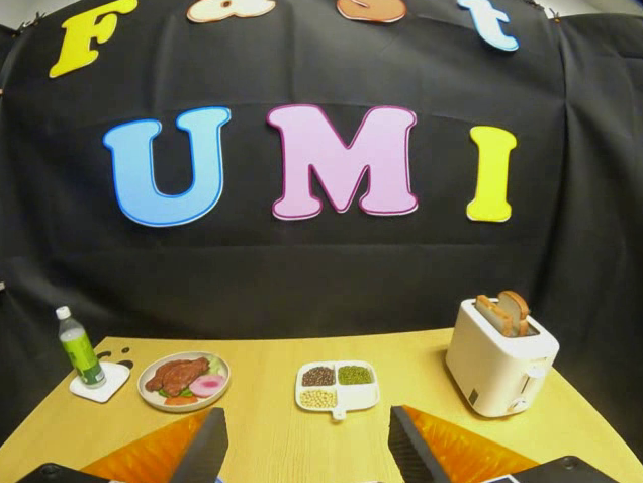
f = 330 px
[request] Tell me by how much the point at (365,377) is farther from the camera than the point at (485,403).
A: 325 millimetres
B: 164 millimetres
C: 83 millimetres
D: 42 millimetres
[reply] B
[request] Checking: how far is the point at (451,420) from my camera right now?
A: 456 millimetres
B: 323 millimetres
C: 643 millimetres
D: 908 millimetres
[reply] A
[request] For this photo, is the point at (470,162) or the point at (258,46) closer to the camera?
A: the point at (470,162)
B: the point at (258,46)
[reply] B
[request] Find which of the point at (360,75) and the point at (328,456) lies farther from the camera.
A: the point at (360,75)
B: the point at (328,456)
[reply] A
